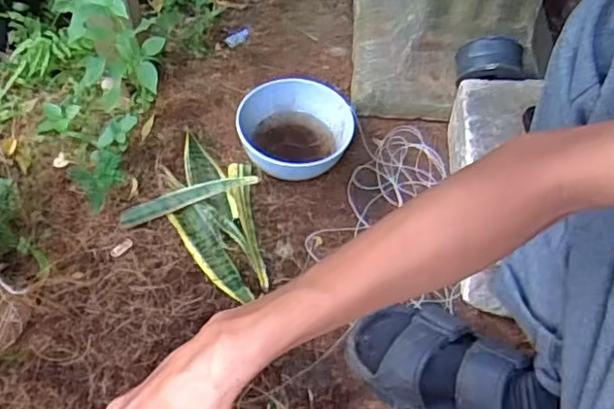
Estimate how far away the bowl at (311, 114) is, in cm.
79.0
